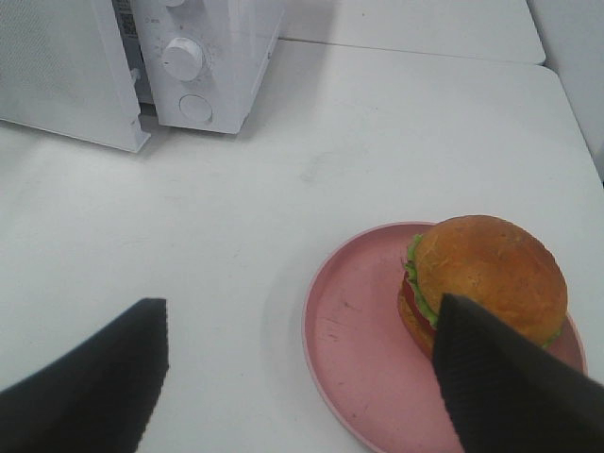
Measured sideways from the fingers, the position of the round pink plate at <359, 369> is 4.8cm to the right.
Taken left-right from the claw, the burger at <491, 269> is located 13.0cm to the right.
In the pointing direction, the distance still to close between the jaws and the round pink plate at <359, 369> is 19.6cm.
Counting only the direction the gripper points, the burger at <491, 269> is ahead of the jaw tips by 17.7cm.
Seen from the wrist camera, the round pink plate at <359, 369> sits off the gripper axis vertically, at 17.6cm down.
